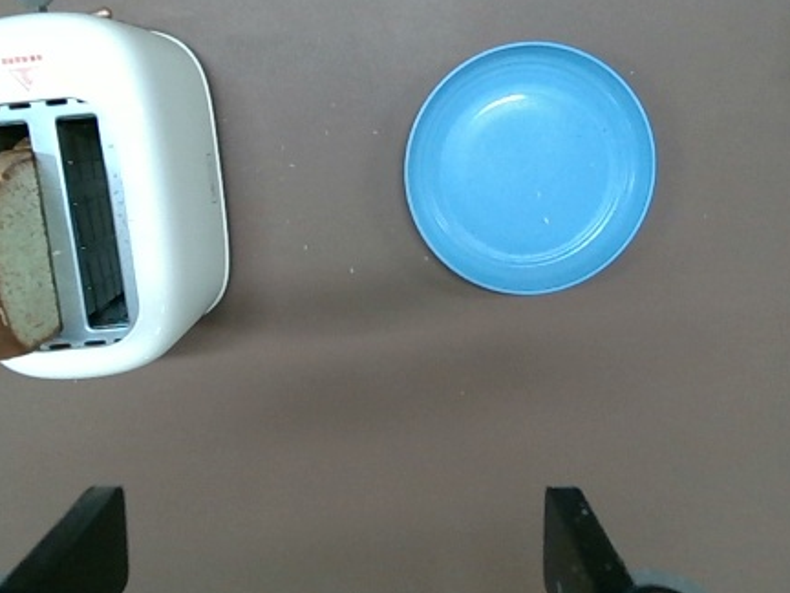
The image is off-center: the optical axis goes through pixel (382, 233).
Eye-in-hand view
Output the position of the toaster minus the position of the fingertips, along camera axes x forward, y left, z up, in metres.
0.248, 0.150, 0.142
